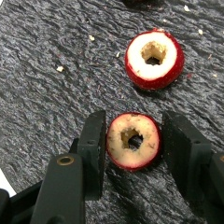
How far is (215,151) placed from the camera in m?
0.101

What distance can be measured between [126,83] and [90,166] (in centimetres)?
6.6

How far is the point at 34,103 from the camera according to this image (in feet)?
0.442

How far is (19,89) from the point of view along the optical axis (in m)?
0.137

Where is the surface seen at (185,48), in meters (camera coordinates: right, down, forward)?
(0.042, -0.036, 0.115)

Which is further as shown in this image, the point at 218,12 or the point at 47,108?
the point at 47,108

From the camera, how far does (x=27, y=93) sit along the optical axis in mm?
136

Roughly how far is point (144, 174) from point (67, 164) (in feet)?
0.185

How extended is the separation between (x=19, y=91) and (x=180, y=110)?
0.104 meters

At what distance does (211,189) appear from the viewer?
0.064 metres

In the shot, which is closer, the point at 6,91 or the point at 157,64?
the point at 157,64

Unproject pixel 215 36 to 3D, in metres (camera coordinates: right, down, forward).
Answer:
(0.057, -0.042, 0.110)

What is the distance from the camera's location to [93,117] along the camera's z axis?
9.4 cm

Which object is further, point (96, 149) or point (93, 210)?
point (93, 210)

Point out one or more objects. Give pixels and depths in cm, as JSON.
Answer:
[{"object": "black round plate", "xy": [35, 93], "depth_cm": 13.6}]

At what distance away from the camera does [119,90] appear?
123 mm

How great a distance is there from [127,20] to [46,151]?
0.317ft

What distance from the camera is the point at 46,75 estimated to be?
137mm
